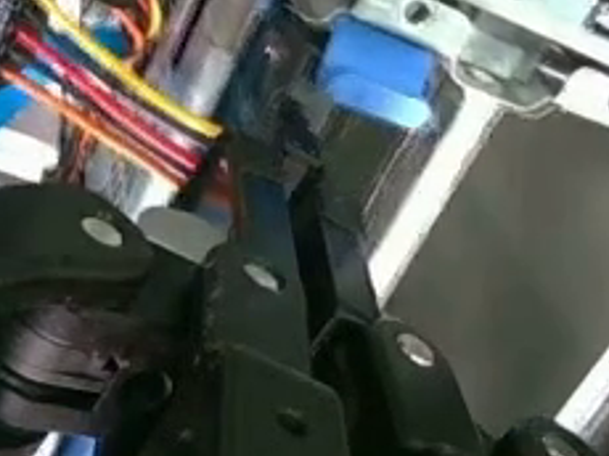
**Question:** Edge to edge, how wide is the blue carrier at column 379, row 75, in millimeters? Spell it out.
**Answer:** Eighteen millimetres

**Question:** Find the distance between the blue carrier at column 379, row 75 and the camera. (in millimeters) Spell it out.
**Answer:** One hundred fifty-three millimetres

